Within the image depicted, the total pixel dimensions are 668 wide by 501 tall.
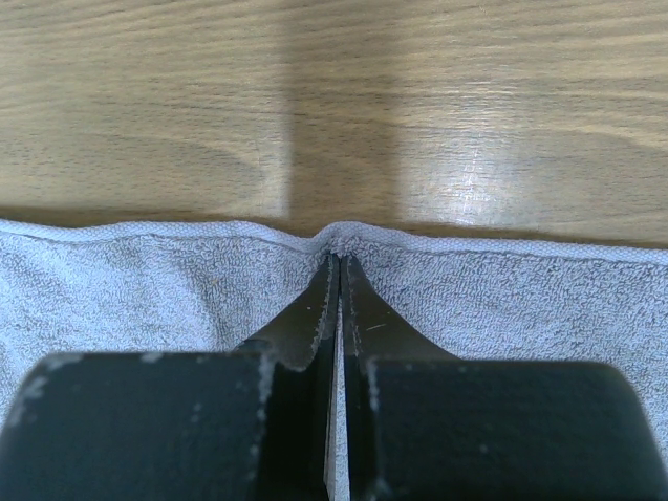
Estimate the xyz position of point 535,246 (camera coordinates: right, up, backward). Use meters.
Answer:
(0.065, 0.001, -0.131)

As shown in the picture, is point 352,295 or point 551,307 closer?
point 352,295

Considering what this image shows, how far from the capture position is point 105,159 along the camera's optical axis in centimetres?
13.9

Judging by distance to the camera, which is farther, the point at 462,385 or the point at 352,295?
the point at 352,295

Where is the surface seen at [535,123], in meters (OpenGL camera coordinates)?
(0.060, 0.038, -0.121)

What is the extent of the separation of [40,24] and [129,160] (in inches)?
1.81

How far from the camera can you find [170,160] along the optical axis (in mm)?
137

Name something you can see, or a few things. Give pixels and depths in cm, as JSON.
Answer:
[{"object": "hem", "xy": [337, 242], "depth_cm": 13.7}]

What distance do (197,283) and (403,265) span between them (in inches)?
2.91

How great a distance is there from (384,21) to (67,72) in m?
0.10

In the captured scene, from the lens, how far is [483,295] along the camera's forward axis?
13.8 cm

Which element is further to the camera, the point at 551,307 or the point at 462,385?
the point at 551,307

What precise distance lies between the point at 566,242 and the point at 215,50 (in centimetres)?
12.5

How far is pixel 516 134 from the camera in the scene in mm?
123

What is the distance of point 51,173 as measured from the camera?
0.14 metres

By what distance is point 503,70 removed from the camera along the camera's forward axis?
4.62 inches

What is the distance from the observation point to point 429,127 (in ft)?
0.41

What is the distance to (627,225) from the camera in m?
0.13
